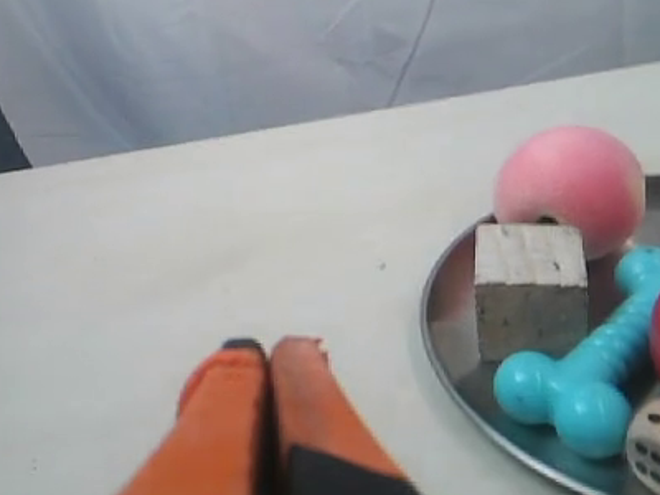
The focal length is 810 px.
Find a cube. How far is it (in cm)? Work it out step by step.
Position in the image: (532, 273)
Endpoints: (476, 293), (586, 287)
Span in pixels = √((586 − 476)² + (293 − 287)²) = 110 px
Real span ≈ 4.8 cm
Depth = focal length × real span ÷ span in pixels = 810 × 4.8 ÷ 110 = 35.3 cm
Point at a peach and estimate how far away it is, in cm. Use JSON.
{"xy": [575, 175], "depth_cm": 42.8}
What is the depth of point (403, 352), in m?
0.42
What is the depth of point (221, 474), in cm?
8.0
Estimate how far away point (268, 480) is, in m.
0.10
